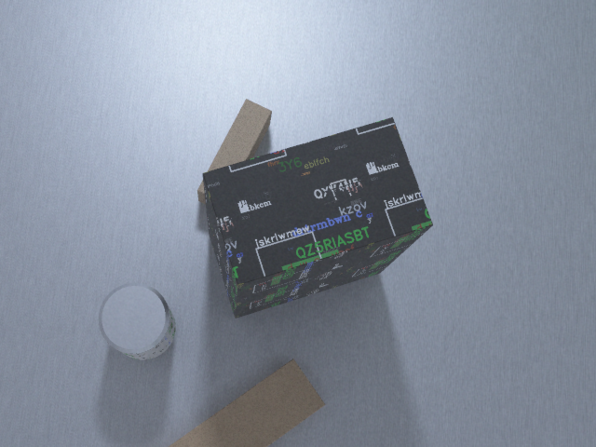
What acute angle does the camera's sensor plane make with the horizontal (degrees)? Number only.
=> 14
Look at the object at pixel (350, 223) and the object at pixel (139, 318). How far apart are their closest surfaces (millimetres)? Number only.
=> 67
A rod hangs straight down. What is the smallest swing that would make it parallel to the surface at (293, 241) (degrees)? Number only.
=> 90
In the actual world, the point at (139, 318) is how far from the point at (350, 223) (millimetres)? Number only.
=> 259
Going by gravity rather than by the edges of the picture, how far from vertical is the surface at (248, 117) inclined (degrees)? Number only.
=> 90
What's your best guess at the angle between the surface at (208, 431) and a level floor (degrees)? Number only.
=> 0
